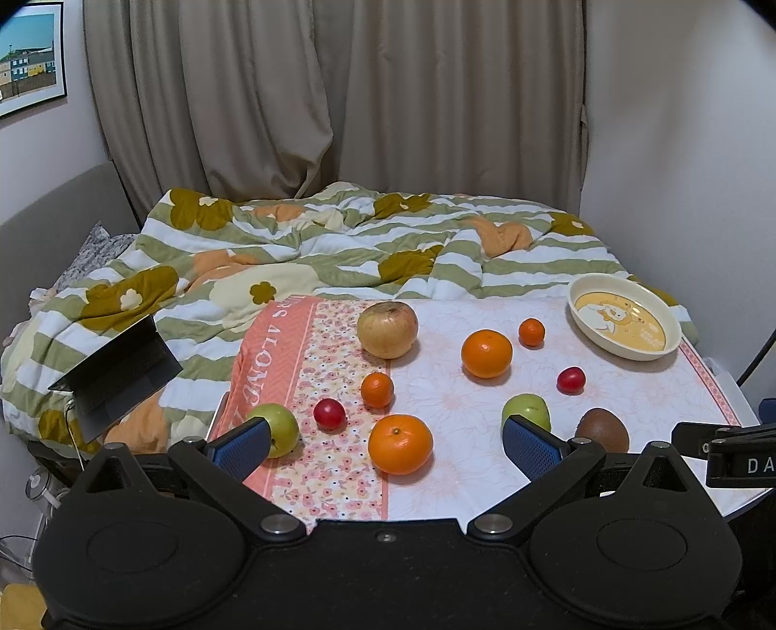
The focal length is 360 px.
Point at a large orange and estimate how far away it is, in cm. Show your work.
Position in the image: (400, 443)
Edges: (367, 443), (433, 446)
Apparent span = sqrt((433 - 367)^2 + (446 - 443)^2) = 66 px
Real span: about 5.9 cm
Distance from the camera = focal length * real span / apparent span = 360 * 5.9 / 66 = 32.2 cm
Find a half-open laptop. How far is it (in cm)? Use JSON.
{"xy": [116, 378], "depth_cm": 68.1}
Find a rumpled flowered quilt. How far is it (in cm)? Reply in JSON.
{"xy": [315, 242], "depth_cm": 106.7}
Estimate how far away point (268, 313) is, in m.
0.52
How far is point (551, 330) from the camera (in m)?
0.48
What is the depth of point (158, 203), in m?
1.03
